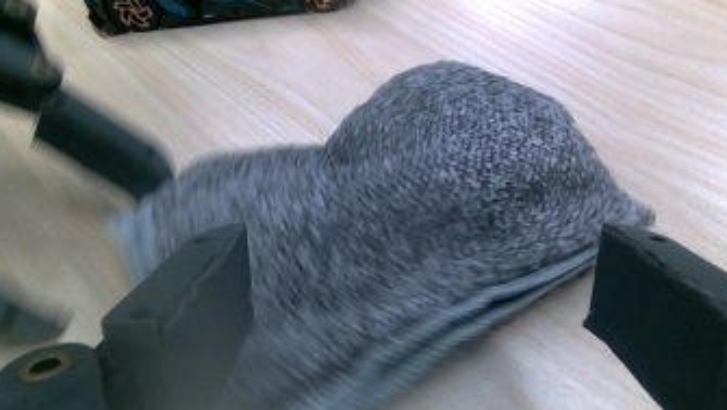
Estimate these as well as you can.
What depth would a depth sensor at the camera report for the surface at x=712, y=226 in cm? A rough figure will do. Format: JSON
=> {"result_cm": 16}
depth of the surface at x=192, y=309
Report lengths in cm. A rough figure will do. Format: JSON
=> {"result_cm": 7}
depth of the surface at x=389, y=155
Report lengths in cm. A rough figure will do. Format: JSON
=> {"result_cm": 15}
